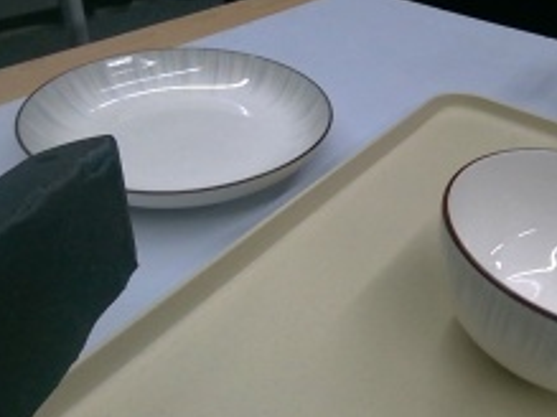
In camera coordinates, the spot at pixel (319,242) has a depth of 0.288 m.
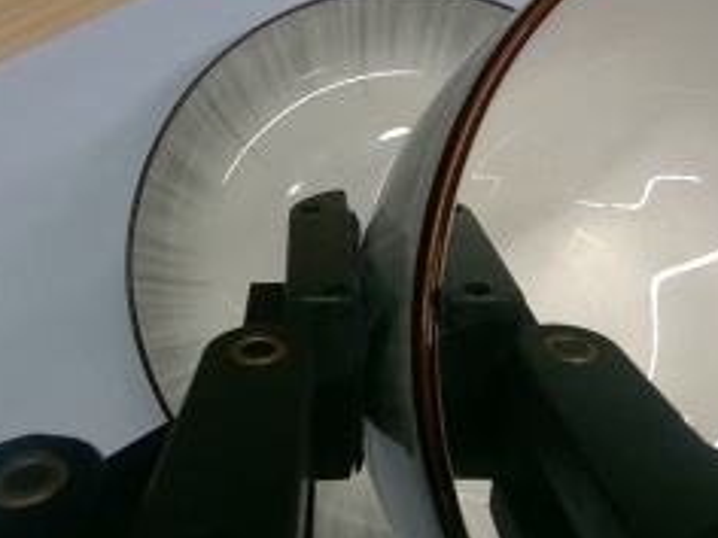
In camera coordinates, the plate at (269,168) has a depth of 0.220 m.
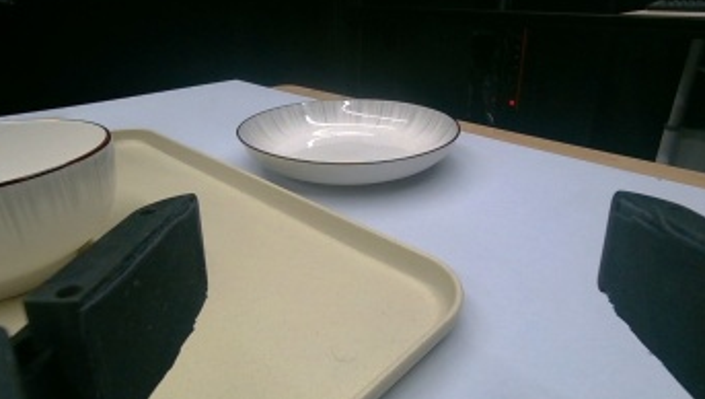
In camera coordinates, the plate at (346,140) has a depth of 0.409 m.
